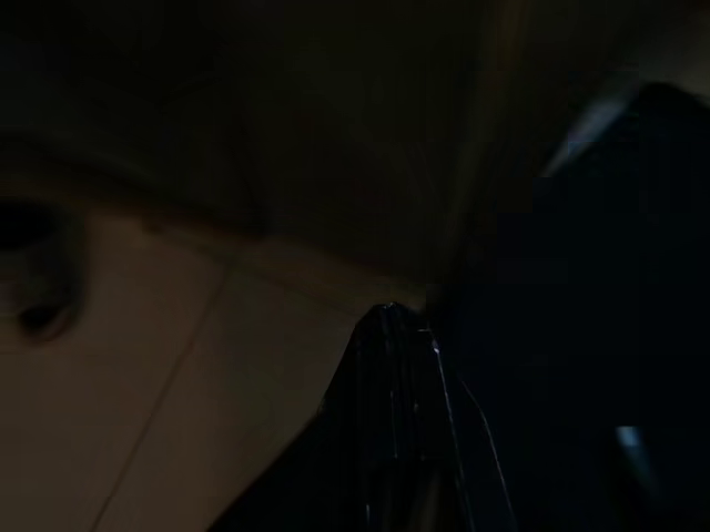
(1) Based on this photo, what's the distance between the point at <110, 247> and the point at <209, 246> (m)? Answer in JSON.
Solution: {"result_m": 0.205}
(2) What's the spatial distance between the point at <67, 241> and the point at <194, 278> (m)? Answer in JSON.
Solution: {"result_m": 0.287}
(3) What's the range from the camera to the point at <110, 247> (m)? Answer in JSON.
Solution: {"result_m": 0.879}
(4) So how far away from us is the point at <54, 330> in this picture (m)? Answer in JSON.
Solution: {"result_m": 0.827}
(5) is the point at <209, 246> closer than 2m to the camera
Answer in JSON.
Solution: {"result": true}
(6) How far off is the point at <261, 280> from whoever took this picture (m)? Answer in JSON.
Solution: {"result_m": 0.838}
(7) What's the depth to the point at <67, 241> (m)? Answer in JSON.
Solution: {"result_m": 0.894}
